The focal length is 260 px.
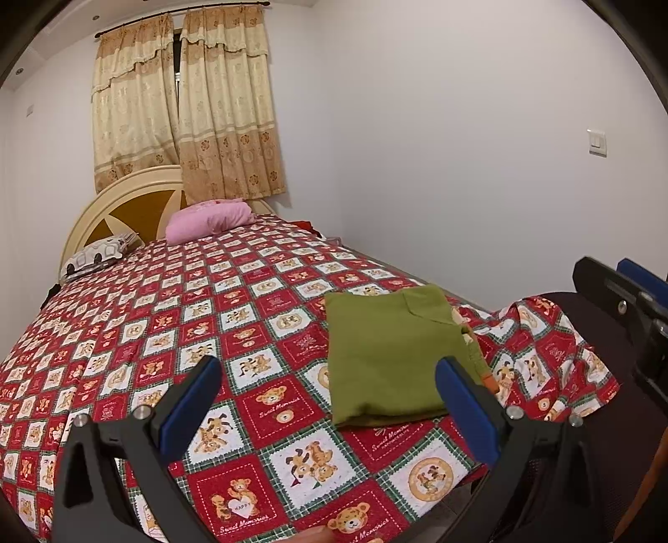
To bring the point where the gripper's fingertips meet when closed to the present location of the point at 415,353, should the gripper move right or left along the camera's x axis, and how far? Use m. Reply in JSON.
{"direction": "right", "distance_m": 0.109}

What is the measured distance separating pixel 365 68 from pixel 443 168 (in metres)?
0.955

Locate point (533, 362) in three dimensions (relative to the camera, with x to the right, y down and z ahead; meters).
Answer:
(0.302, 0.110, 0.270)

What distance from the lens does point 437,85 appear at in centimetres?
96.2

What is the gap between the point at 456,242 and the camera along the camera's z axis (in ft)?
4.282

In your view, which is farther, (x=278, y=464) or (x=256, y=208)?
(x=256, y=208)

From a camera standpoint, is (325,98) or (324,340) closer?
(324,340)

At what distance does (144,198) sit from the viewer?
4.604 feet

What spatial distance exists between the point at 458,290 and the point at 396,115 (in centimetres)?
114.7

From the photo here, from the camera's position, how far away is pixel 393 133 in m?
1.376

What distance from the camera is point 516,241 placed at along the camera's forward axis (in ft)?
3.197

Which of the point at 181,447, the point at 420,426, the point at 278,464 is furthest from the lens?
the point at 420,426

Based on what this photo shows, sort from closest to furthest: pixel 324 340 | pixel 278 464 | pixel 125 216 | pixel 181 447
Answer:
1. pixel 181 447
2. pixel 278 464
3. pixel 324 340
4. pixel 125 216

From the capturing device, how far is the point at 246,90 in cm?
146.3

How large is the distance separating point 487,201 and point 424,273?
673mm

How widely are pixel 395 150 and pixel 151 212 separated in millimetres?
1717

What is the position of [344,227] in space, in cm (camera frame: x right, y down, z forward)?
(16.2, -53.4, 224.3)

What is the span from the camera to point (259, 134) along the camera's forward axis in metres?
1.660

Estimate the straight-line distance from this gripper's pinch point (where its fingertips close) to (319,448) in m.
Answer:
0.181

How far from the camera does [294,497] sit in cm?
19.1

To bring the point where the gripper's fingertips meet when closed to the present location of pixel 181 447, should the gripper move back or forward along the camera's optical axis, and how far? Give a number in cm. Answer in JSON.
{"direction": "back", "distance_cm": 6.7}

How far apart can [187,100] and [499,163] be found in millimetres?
2011

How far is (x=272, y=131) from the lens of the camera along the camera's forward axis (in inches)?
66.52

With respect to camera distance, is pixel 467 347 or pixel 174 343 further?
pixel 174 343

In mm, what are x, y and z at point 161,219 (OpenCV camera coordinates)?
(-1177, -480, 1523)

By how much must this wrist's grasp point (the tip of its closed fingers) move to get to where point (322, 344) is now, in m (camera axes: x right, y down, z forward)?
(-0.006, 0.058, 0.279)

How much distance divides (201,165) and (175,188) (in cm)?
24.4
